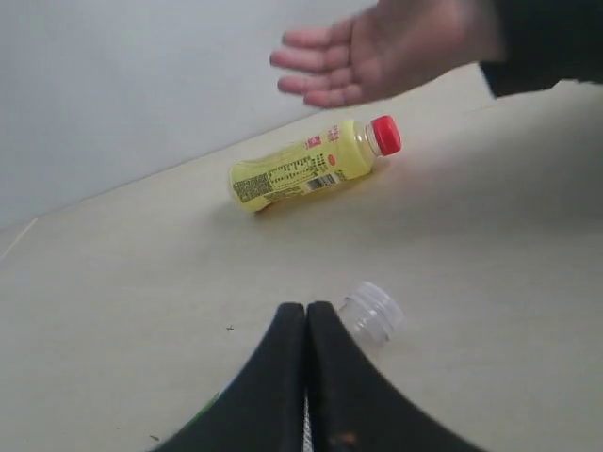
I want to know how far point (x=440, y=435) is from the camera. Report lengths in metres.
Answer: Around 0.064m.
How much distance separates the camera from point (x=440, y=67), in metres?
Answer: Point (x=440, y=67) sits about 0.329m away.
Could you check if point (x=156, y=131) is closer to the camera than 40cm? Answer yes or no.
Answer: No.
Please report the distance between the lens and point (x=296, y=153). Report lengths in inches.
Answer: Approximately 20.2in.
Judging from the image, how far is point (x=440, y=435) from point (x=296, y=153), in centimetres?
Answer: Somewhere around 46.0cm.
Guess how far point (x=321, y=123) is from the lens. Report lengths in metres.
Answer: The camera is 0.688m from point (x=321, y=123).
